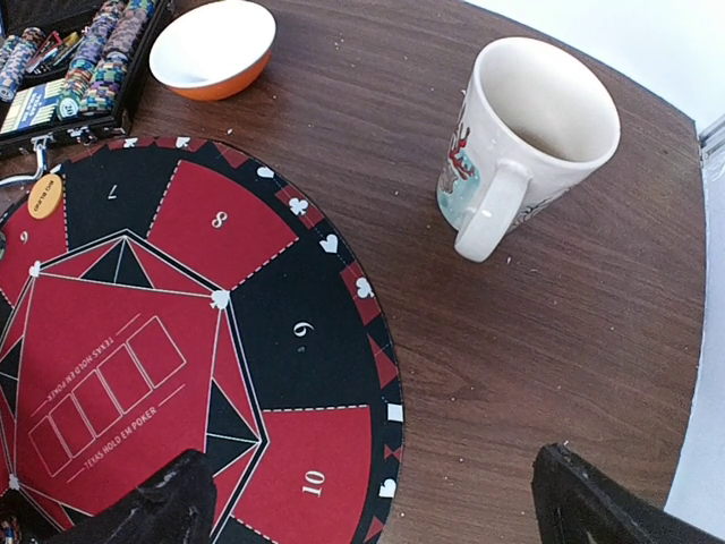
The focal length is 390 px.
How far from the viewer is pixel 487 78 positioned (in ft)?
0.670

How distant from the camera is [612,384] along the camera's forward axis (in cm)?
27.7

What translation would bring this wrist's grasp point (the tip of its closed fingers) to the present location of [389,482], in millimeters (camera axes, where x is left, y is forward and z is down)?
(-13, 156, 99)

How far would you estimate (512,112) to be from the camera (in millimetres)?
247

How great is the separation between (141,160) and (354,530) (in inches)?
14.06

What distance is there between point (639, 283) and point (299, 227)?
31.3 centimetres

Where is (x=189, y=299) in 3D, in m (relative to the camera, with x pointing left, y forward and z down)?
(0.137, 0.273, 0.024)

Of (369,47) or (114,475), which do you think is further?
(369,47)

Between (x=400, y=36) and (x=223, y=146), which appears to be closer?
(x=223, y=146)

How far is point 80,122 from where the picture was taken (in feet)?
0.906

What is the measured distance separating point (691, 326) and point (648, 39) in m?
0.336

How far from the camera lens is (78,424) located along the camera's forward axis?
23.8 centimetres

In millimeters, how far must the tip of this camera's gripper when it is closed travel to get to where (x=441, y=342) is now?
194

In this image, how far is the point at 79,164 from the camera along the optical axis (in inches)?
11.71

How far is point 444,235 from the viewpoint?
30.1 centimetres

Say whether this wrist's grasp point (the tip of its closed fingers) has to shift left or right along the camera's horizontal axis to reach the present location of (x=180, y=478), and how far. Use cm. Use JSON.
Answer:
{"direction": "left", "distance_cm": 4.8}

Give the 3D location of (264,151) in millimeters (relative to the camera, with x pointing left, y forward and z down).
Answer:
(89, 312, -100)

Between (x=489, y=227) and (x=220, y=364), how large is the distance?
20.7 centimetres

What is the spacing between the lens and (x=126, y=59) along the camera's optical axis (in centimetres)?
29.9

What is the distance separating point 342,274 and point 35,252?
0.300 meters

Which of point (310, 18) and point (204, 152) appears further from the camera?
point (310, 18)

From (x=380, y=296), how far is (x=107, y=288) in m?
0.227

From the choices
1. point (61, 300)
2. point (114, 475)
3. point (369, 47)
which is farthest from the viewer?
point (369, 47)

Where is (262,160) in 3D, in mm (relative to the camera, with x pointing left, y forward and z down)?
(90, 309, -91)

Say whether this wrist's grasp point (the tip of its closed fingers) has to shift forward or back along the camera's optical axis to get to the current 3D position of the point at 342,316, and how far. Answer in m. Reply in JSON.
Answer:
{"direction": "forward", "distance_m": 0.186}

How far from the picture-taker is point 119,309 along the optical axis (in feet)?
0.876

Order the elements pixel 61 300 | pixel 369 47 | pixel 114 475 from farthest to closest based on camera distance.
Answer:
pixel 369 47 → pixel 61 300 → pixel 114 475
